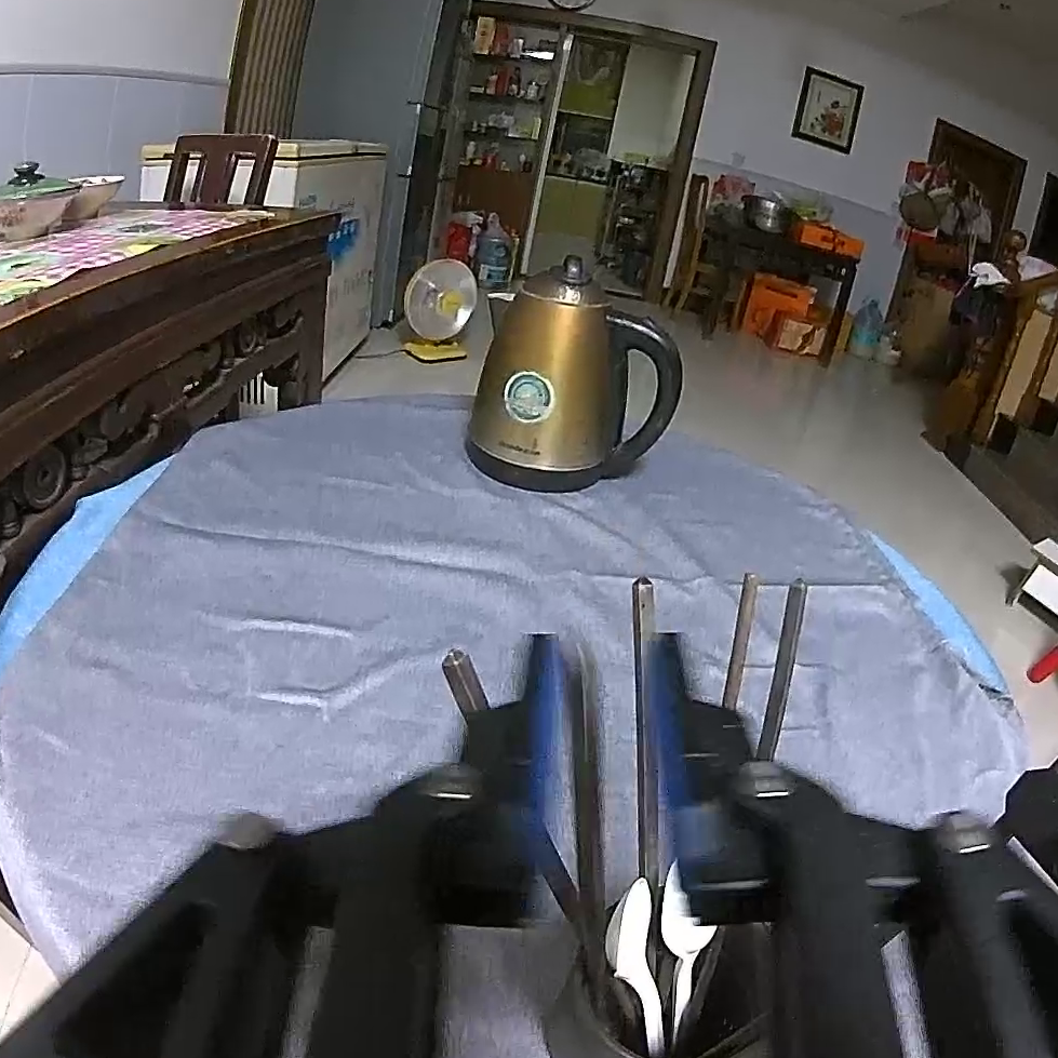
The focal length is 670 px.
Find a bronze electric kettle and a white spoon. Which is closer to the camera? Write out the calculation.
Bronze electric kettle: at (552, 388), depth: about 63.3 cm
White spoon: at (630, 924), depth: about 18.4 cm
Comparison: 18.4 < 63.3
Answer: white spoon
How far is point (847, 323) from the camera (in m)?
4.53
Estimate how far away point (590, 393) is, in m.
0.65
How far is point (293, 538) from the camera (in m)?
0.51
